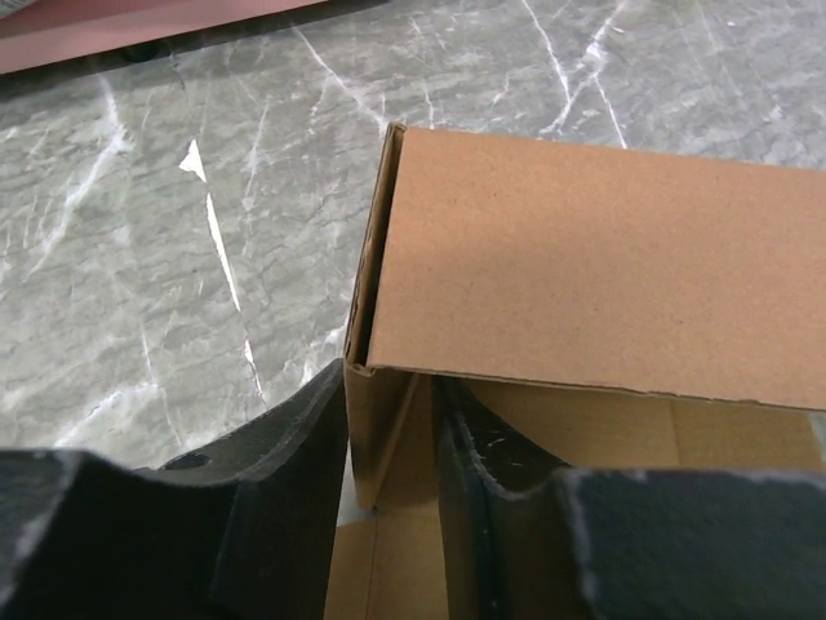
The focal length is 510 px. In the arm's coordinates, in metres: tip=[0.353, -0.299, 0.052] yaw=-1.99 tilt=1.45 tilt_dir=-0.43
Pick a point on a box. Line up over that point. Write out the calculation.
Box: pixel (626, 300)
Spot straight below the gripper: (391, 373)
Error right in the image ~ 0.037 m
Error up in the image ~ -0.016 m, after correcting for the viewing angle (in raw pixels, the point is above the landing spot)
Image right, in the arm's axes = (cos(yaw), sin(yaw)) = (cos(-1.99), sin(-1.99)) = (-0.407, -0.913)
Image up, in the arm's axes = (-sin(yaw), cos(yaw)) = (0.913, -0.407)
Move = error right * image right + error up * image up = 0.037 * (-0.407, -0.913) + (-0.016) * (0.913, -0.407) = (-0.030, -0.027) m
Goal = tip + move = (0.353, -0.299) + (-0.030, -0.027) = (0.323, -0.326) m
Length of the move = sqrt((-0.030)**2 + (-0.027)**2) = 0.040 m
Lined up before moving (within 0.02 m)? 0.040 >= 0.02, so no
